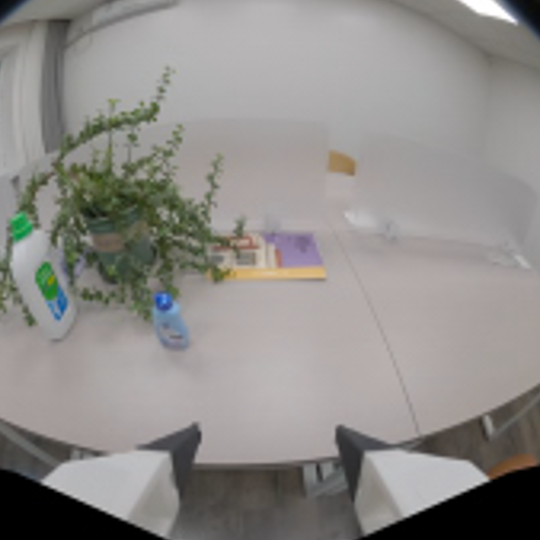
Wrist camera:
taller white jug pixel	(43, 282)
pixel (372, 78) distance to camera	67.1 inches.
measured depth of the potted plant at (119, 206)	18.3 inches.
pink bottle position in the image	Can't see any pink bottle.
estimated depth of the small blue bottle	15.6 inches.
